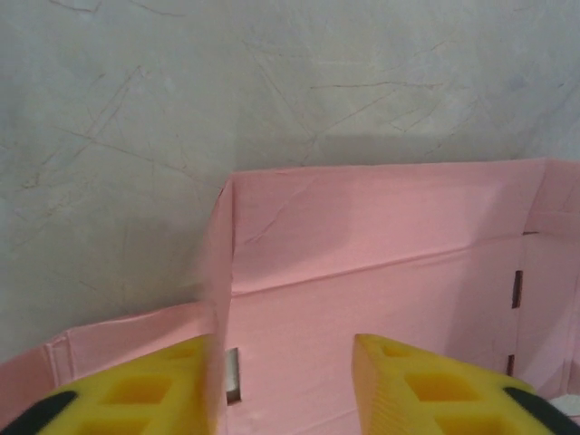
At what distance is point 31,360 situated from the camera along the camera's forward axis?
0.304 feet

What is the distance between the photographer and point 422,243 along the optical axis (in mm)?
146

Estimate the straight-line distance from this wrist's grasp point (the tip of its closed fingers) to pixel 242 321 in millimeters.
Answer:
28

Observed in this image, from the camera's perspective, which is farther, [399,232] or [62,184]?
[399,232]

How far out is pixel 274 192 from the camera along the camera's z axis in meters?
0.115

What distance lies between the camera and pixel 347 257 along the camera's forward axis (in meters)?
0.131

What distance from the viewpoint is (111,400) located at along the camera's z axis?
0.064 meters

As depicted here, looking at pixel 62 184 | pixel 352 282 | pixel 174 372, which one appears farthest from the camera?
pixel 352 282

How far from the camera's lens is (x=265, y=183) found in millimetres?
113

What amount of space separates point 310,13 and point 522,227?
0.468 feet

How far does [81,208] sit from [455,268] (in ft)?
0.481

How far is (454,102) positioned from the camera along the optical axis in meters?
0.146

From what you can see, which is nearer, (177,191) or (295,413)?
(177,191)

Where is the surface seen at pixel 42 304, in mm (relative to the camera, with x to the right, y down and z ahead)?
(-64, 22, 92)

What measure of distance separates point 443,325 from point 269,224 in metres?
0.099

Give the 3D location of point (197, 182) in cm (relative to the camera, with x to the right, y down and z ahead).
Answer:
(-2.6, -1.1, 10.6)

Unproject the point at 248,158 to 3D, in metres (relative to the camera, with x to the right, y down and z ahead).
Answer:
(-0.011, -0.019, 0.112)

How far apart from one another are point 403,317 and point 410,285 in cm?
1.4

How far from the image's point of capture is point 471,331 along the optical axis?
16.8cm

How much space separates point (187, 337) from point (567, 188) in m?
0.191

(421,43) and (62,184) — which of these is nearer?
(62,184)

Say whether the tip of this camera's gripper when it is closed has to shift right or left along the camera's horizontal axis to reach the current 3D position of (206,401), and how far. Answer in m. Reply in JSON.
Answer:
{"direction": "left", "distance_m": 0.017}

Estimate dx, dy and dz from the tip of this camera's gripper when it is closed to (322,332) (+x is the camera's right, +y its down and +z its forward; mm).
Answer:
(13, 7, 38)

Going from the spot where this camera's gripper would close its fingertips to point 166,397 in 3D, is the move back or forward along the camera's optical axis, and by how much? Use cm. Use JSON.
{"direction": "back", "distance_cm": 3.1}

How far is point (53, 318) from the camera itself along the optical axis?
0.094 m

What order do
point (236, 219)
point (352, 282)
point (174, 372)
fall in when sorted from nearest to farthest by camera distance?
point (174, 372), point (236, 219), point (352, 282)

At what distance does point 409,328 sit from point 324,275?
0.168 ft
